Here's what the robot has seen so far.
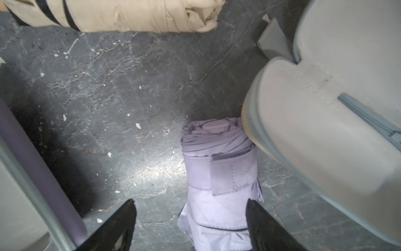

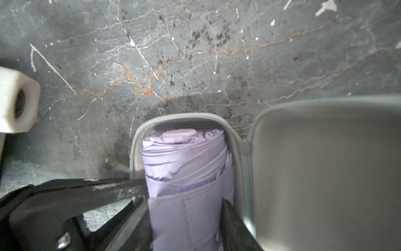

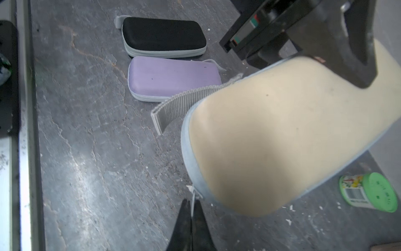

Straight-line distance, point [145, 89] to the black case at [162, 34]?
Roughly 127 mm

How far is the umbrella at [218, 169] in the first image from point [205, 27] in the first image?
Roughly 102 mm

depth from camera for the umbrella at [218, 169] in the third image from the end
Roughly 117 mm

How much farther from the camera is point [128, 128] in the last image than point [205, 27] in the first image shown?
138 mm

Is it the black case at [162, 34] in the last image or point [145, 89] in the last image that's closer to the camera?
Point [145, 89] in the last image

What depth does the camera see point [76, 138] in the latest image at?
Roughly 213 mm

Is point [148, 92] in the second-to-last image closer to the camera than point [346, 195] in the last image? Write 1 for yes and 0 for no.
1

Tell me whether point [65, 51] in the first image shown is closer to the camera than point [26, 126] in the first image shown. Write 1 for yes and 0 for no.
1

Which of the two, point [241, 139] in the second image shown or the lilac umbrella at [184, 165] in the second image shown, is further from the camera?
Point [241, 139] in the second image shown

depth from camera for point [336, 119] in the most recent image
Roughly 91 mm

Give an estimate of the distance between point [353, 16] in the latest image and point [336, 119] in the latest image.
Roughly 65 mm

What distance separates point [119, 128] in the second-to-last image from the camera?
Roughly 133 mm

